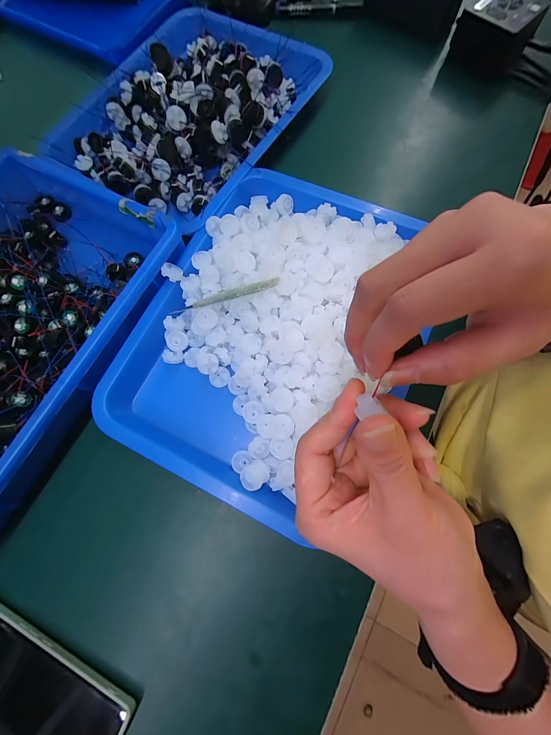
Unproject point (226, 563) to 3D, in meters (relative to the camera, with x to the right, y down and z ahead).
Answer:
(-0.043, 0.172, 0.249)

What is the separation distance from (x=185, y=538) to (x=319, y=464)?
192 mm

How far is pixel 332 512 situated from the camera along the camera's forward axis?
13.6 centimetres

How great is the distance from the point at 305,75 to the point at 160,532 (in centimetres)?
55.8

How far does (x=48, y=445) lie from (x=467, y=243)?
1.196 ft

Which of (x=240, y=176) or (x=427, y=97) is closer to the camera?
(x=240, y=176)

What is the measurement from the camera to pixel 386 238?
0.932 ft

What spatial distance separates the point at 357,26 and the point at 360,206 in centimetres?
35.1

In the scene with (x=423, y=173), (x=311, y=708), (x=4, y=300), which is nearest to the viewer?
(x=311, y=708)

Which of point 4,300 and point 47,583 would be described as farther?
point 4,300

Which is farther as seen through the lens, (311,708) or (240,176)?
(240,176)

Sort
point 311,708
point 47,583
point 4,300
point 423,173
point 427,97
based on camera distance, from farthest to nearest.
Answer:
point 427,97, point 423,173, point 4,300, point 47,583, point 311,708

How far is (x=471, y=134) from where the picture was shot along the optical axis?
1.181 feet

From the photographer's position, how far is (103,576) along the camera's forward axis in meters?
0.25

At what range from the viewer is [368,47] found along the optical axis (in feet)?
1.33

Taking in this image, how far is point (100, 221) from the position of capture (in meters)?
0.34

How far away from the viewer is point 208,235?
0.30m

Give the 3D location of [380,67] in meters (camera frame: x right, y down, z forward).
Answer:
(0.147, -0.420, 0.396)

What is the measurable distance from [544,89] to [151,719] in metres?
0.80

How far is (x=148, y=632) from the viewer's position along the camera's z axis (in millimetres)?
238

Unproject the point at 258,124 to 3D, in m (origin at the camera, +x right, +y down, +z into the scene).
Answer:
(-0.020, -0.288, 0.336)

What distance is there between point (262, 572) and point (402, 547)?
0.18 metres

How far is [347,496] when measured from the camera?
0.465 ft
